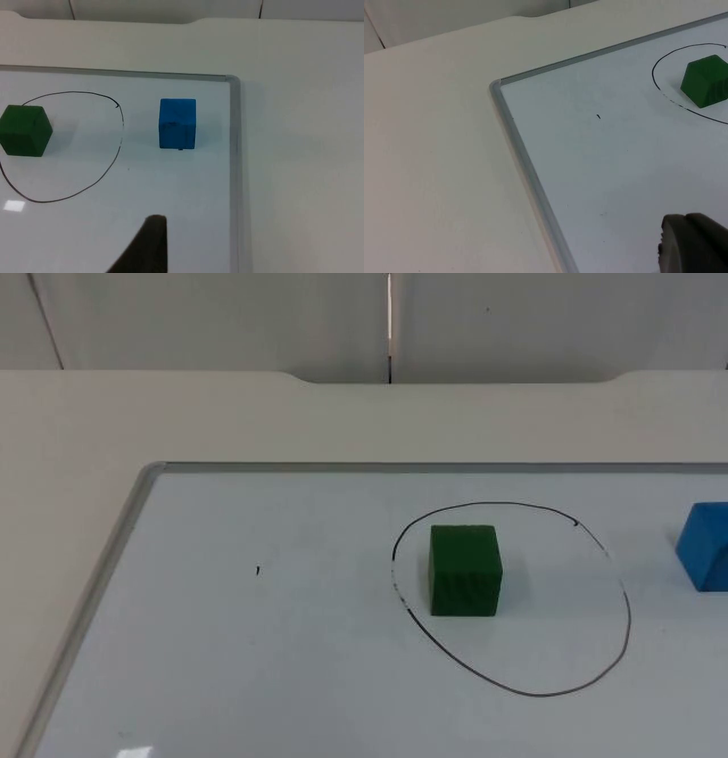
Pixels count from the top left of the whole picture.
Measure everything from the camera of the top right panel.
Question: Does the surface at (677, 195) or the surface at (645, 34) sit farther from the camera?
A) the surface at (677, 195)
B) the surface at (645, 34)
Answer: B)

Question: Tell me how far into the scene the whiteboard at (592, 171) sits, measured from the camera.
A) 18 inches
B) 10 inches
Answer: A)

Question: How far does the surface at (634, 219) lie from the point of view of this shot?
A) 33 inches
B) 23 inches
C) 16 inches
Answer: C)

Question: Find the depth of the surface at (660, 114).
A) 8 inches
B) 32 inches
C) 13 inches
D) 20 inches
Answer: D)

